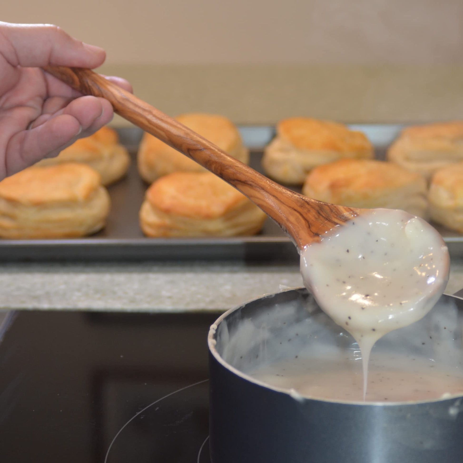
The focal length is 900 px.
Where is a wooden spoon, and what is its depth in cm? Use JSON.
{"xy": [214, 161], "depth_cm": 46.6}
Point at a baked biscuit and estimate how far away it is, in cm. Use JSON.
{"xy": [197, 208], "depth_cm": 66.6}
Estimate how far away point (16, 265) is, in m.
0.64
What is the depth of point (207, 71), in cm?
77.5
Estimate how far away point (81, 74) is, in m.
0.53
